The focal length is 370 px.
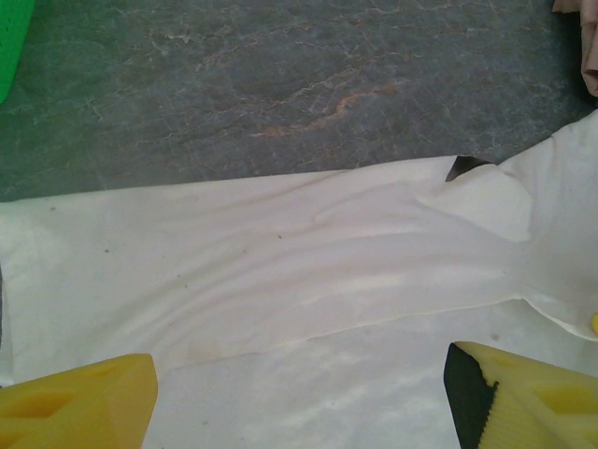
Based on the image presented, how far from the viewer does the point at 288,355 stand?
0.963 ft

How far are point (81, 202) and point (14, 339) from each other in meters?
0.11

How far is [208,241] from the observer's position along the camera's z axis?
0.30 metres

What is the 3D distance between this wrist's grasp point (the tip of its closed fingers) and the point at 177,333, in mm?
211

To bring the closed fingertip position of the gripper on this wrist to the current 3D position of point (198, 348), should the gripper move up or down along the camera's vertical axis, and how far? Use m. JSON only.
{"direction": "down", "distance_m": 0.059}

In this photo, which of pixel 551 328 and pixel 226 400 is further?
pixel 551 328

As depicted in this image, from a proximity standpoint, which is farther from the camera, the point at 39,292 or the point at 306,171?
the point at 306,171

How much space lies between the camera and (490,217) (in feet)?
1.20

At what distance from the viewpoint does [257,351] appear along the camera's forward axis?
0.947ft

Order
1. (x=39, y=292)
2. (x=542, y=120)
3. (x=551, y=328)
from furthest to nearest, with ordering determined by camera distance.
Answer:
(x=542, y=120)
(x=551, y=328)
(x=39, y=292)

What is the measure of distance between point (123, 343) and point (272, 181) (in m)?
0.17

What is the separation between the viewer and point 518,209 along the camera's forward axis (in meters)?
0.35

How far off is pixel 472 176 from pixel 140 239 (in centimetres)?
30.2

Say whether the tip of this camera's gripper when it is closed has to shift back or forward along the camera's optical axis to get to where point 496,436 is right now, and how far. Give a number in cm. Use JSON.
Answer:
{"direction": "back", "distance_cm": 2.2}

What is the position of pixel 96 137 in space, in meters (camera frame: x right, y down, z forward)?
(-0.164, -0.073, 0.302)

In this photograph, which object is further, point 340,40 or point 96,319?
point 340,40

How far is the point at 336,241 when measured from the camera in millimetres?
325

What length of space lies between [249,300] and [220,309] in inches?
0.94

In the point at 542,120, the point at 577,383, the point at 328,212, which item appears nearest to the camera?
the point at 577,383

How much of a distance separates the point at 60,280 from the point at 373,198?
0.26 m

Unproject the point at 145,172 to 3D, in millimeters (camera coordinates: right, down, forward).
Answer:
(-124, -44, 305)

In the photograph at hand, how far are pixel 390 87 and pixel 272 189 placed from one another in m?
0.18

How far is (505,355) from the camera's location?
3.28 inches

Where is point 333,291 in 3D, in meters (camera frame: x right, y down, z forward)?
(0.033, 0.056, 0.316)

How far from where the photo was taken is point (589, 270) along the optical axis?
391 mm

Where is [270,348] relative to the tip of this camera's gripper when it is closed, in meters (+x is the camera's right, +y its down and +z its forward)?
(-0.020, 0.063, 0.198)

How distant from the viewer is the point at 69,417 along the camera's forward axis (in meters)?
0.06
